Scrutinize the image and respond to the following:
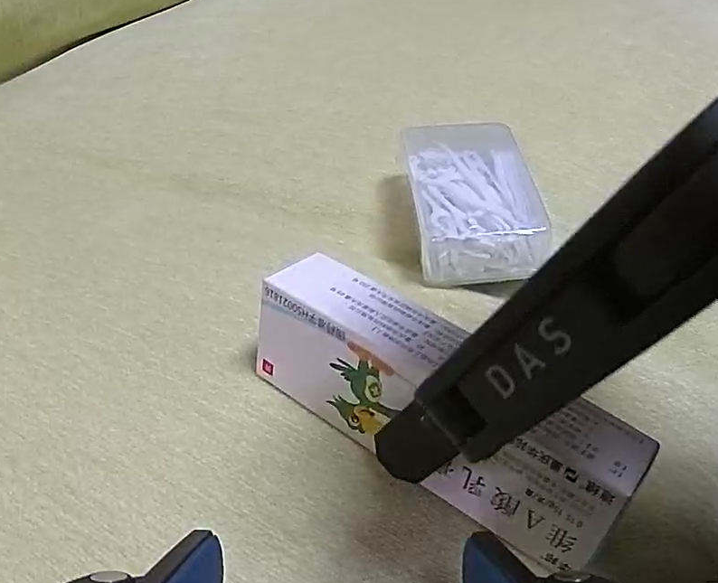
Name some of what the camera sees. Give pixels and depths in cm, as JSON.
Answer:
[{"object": "long white medicine box", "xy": [335, 352], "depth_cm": 20.0}, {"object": "yellow-green cushion", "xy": [28, 306], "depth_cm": 27.8}]

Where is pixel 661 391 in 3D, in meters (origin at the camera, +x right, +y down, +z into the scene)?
(0.113, 0.035, 0.234)

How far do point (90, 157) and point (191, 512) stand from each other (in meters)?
0.27

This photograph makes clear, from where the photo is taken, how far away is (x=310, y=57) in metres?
0.49

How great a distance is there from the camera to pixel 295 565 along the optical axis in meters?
0.18

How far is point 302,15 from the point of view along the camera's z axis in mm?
568

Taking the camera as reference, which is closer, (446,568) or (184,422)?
(446,568)

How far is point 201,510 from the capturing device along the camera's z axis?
19.6cm

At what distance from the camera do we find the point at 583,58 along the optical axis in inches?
19.12

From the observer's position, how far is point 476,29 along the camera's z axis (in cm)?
52.8

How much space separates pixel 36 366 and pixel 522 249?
0.20 metres

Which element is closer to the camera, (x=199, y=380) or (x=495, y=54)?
(x=199, y=380)

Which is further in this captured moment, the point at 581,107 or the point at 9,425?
the point at 581,107

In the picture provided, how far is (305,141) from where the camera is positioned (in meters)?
0.39

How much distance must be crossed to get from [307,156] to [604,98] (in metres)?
0.21

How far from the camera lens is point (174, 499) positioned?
0.653 feet

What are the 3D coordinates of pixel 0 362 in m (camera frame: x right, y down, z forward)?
(-0.146, 0.025, 0.249)

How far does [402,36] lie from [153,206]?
10.80 inches
